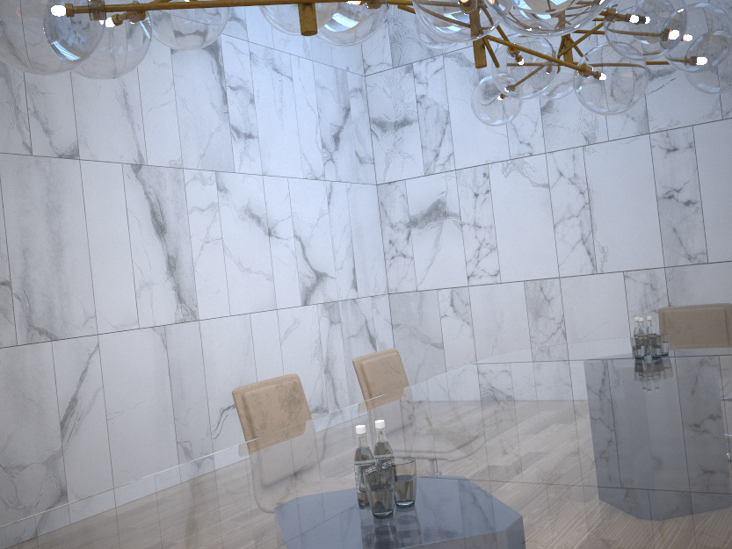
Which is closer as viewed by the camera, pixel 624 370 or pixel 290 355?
pixel 624 370

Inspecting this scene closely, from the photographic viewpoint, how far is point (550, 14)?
1.51m

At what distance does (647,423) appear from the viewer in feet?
8.74

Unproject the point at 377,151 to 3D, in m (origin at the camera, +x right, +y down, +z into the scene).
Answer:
(0.13, -1.40, 8.85)

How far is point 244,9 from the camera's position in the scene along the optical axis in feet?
23.7

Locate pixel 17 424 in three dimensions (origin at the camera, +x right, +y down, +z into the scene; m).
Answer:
(-2.21, 0.95, 4.92)

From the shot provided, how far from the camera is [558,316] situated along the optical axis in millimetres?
7811

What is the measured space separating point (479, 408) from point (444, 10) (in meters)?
1.75

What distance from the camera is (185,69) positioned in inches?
255

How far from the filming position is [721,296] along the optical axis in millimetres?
6991

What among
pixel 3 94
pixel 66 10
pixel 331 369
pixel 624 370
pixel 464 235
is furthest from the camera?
pixel 464 235

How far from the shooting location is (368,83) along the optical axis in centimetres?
886

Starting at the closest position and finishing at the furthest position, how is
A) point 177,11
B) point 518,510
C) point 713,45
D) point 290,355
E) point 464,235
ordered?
point 518,510, point 177,11, point 713,45, point 290,355, point 464,235

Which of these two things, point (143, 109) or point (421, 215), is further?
point (421, 215)

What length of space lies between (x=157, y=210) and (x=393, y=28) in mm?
3914

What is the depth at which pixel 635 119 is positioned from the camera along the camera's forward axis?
24.0 ft

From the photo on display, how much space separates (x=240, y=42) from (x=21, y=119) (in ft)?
8.25

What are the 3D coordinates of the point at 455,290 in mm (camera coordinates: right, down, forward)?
(965, 170, 8404)

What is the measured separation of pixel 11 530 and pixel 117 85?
172 inches

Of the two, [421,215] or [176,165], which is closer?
[176,165]

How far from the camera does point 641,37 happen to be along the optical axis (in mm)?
2731

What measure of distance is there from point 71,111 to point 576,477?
4.63 meters

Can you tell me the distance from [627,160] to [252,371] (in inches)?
157
